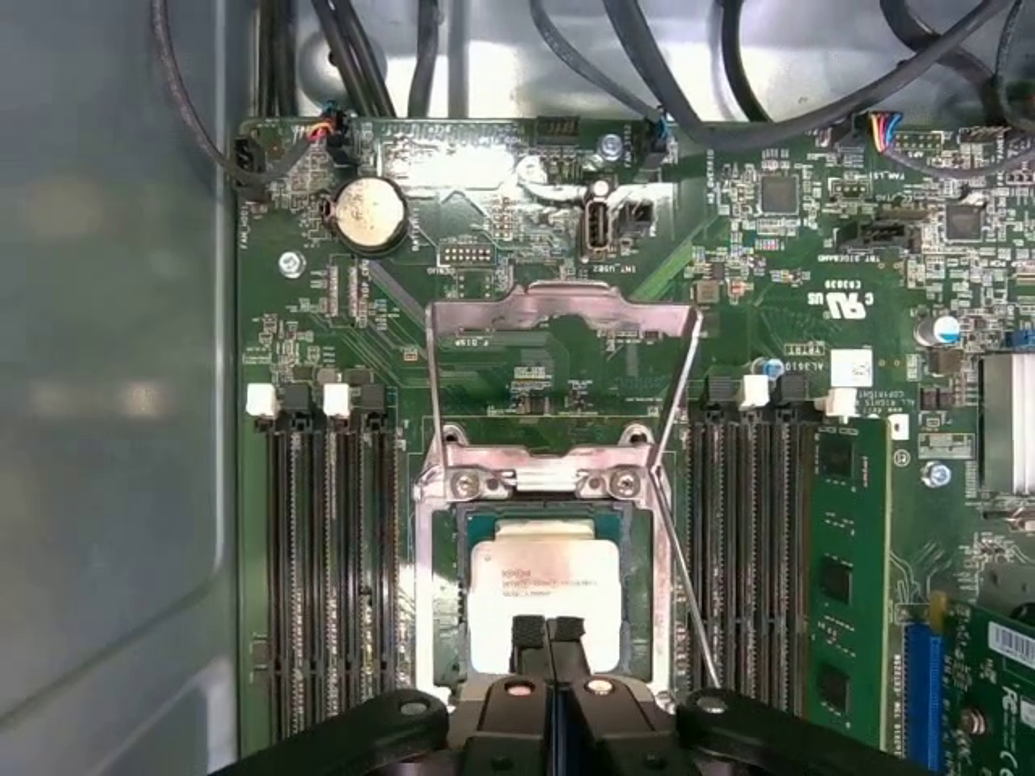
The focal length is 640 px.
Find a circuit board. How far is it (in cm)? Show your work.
Location: (853, 283)
Edges: (240, 434), (984, 438)
Span in the image = √((984 − 240)² + (438 − 434)²) = 744 px
Real span ≈ 22.5 cm
Distance = focal length × real span / span in the image = 640 × 22.5 / 744 = 19.4 cm
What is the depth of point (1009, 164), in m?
0.185
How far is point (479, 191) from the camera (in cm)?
19.2
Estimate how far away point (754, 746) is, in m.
0.094
